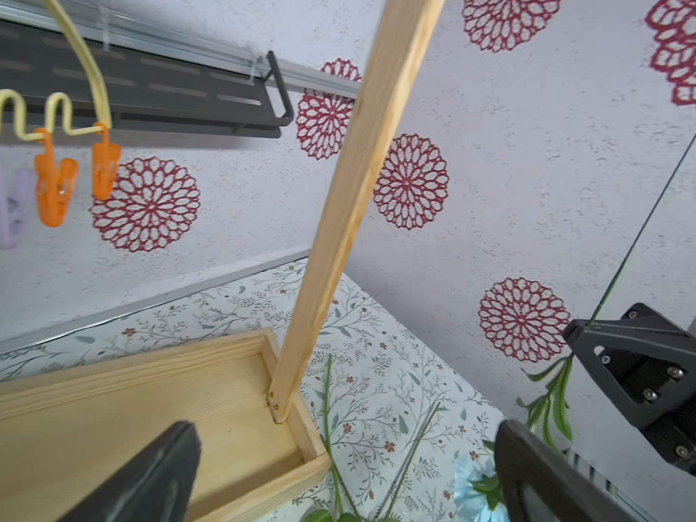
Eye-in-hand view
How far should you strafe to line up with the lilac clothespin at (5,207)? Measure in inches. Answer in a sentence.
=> Seen from the wrist camera, the lilac clothespin at (5,207) is offset from the fingertips by 9.9 inches left.
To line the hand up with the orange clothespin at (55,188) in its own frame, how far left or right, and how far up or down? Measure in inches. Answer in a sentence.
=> The sideways and vertical offset from the gripper's axis to the orange clothespin at (55,188) is 9.9 inches left and 0.8 inches up.
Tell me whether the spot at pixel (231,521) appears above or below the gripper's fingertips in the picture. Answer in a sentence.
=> In the picture, the spot at pixel (231,521) is below the gripper's fingertips.
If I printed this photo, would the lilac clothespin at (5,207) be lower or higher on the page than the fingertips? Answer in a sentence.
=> The lilac clothespin at (5,207) is higher in the photo.
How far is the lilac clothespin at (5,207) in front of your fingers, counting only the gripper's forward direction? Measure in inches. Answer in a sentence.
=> In the pointing direction, the distance still to close between the jaws and the lilac clothespin at (5,207) is 6.1 inches.
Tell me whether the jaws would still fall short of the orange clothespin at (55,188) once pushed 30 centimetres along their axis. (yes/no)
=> No
